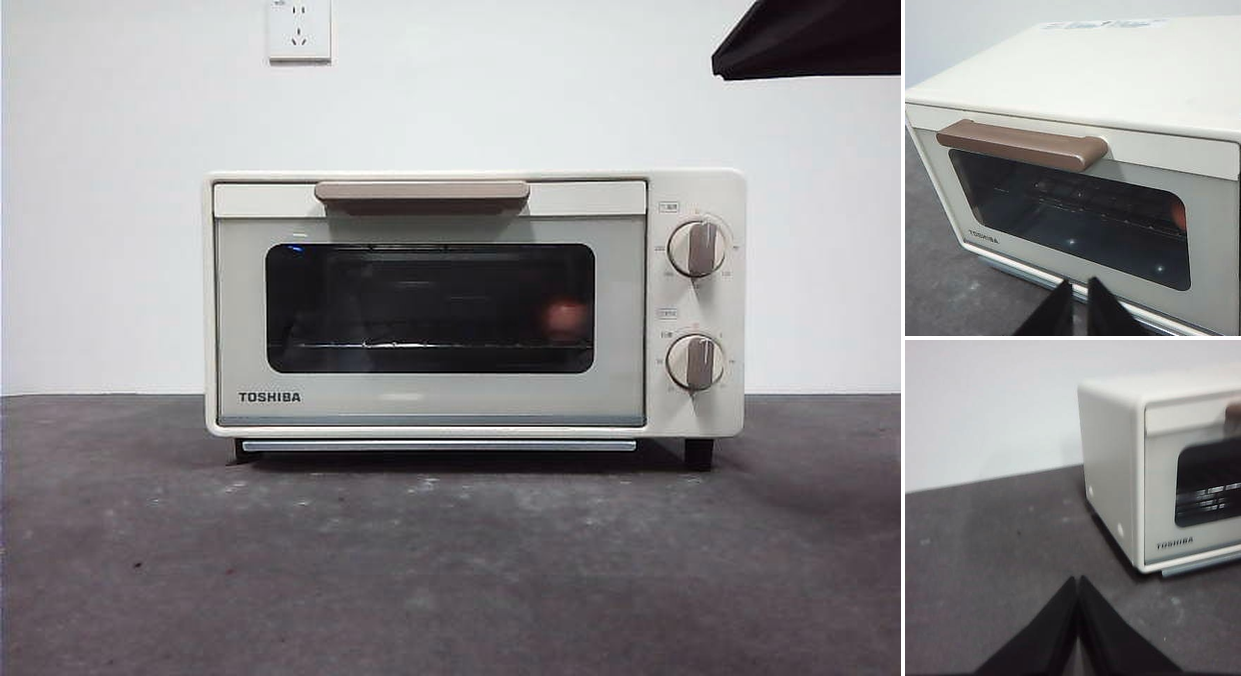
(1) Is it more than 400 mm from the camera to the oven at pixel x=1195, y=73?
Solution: No
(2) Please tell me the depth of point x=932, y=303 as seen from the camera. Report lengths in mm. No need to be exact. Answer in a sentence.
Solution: Looking through the camera, point x=932, y=303 is about 444 mm away.
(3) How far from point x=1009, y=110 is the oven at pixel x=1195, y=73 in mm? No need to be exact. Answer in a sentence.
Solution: The oven at pixel x=1195, y=73 and point x=1009, y=110 are 128 mm apart.
